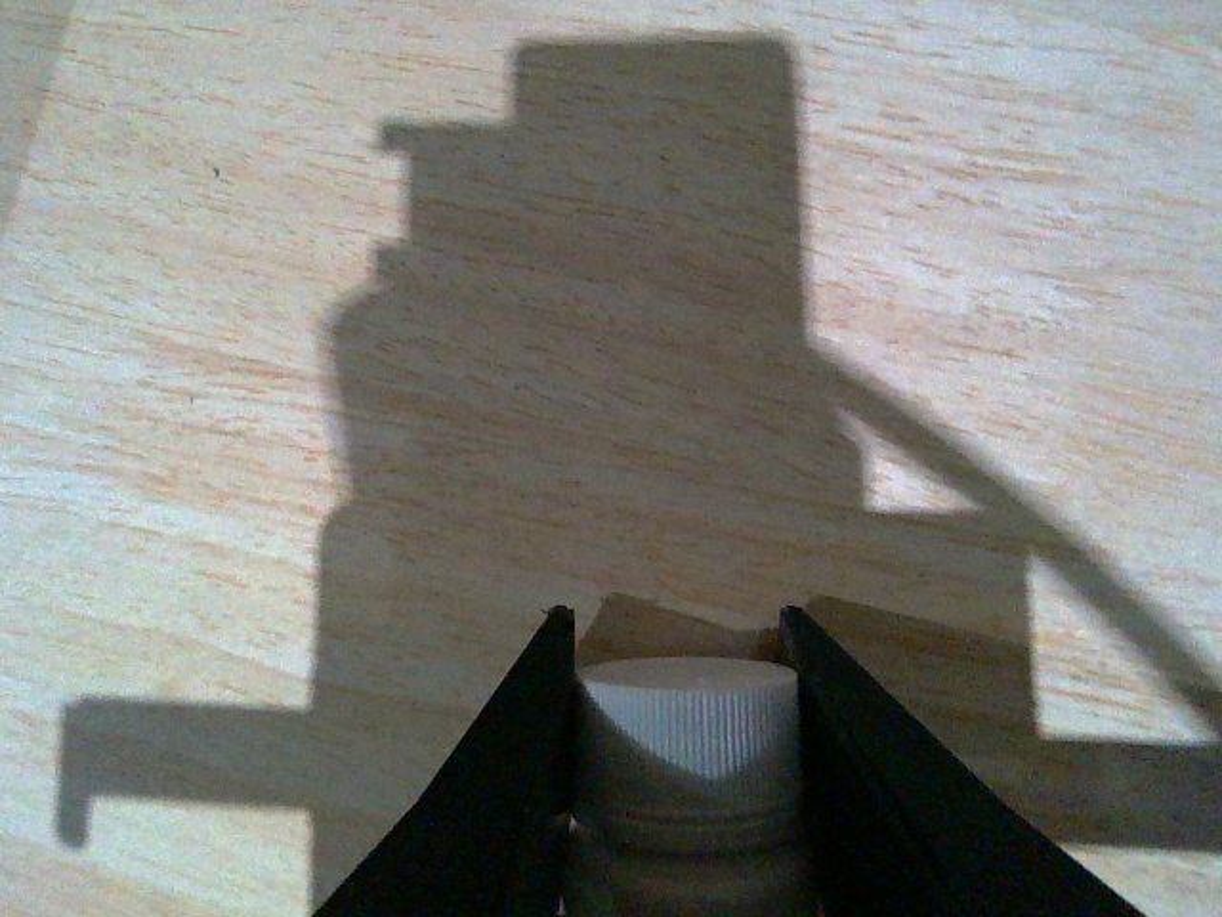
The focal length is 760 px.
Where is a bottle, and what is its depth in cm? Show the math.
Location: (690, 765)
Edge pixels: (577, 787), (799, 787)
Size in the image = 799 - 577 = 222 px
Real size ≈ 2.5 cm
Distance from the camera = focal length · real size / size in the image = 760 · 2.5 / 222 = 8.6 cm
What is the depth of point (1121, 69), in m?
0.108
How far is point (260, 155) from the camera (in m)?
0.123
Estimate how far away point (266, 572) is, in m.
0.114
